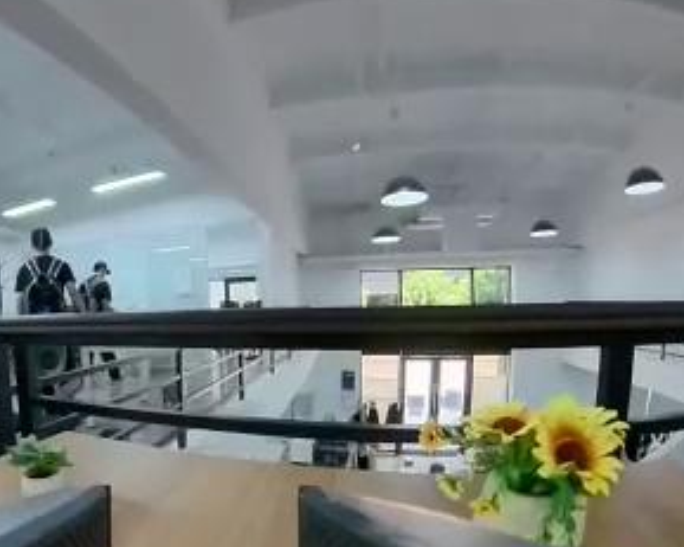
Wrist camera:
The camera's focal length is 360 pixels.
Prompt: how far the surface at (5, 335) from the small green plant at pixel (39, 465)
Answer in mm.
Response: 664 mm

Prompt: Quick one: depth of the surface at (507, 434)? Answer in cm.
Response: 37.7 cm

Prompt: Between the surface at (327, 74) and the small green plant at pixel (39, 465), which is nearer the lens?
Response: The small green plant at pixel (39, 465)

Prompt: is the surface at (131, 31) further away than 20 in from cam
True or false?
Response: True

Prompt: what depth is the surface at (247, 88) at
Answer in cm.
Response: 343.8 cm

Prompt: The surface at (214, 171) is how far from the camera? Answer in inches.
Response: 107.9 in

